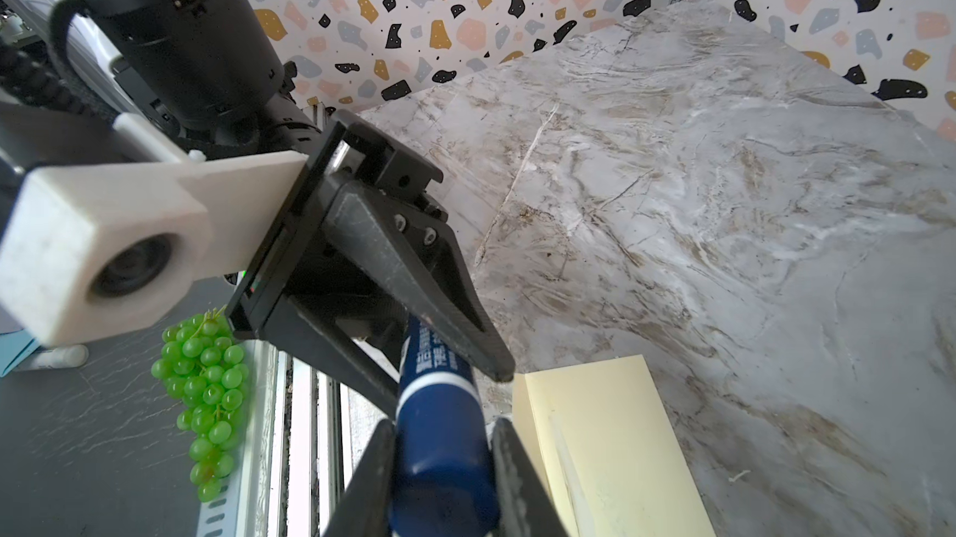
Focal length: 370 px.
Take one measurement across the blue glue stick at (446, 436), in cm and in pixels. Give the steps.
Real size ≈ 2.1 cm
Opposite edges: (396, 434), (486, 439)
Apparent size = √((486 − 396)² + (439 − 434)²) = 90 px
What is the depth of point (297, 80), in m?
0.687
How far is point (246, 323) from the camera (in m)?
0.157
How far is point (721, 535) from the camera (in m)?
0.267
